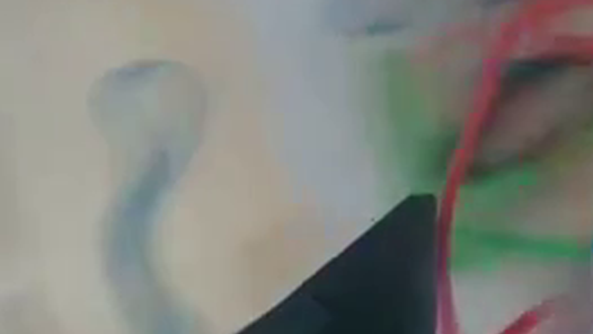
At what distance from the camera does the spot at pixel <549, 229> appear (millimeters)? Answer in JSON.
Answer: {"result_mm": 208}
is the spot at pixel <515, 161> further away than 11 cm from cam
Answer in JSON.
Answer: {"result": true}
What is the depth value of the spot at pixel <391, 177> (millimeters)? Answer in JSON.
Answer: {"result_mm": 241}
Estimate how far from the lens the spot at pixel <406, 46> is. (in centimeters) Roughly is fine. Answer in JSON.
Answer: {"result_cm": 24}
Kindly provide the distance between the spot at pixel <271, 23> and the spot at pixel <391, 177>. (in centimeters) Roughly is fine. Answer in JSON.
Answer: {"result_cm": 8}
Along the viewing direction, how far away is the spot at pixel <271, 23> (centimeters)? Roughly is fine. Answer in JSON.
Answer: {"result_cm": 28}
